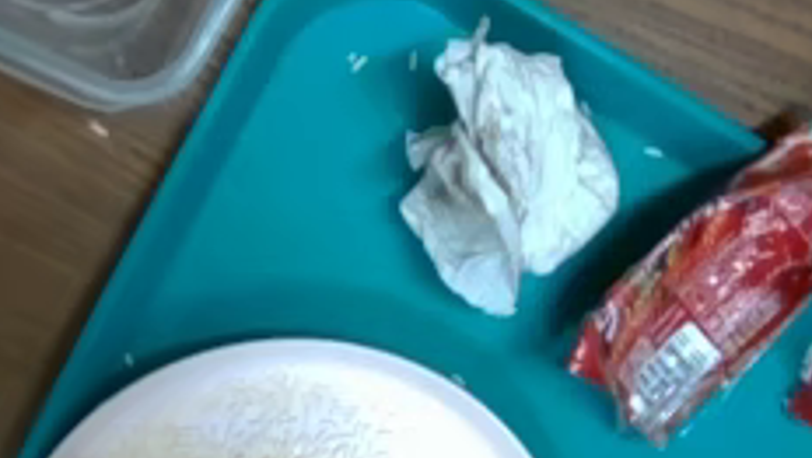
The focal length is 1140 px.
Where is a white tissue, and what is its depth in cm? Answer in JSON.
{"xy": [516, 197], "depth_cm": 32.7}
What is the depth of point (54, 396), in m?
0.347
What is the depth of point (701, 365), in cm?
36.9
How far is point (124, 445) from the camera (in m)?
0.355
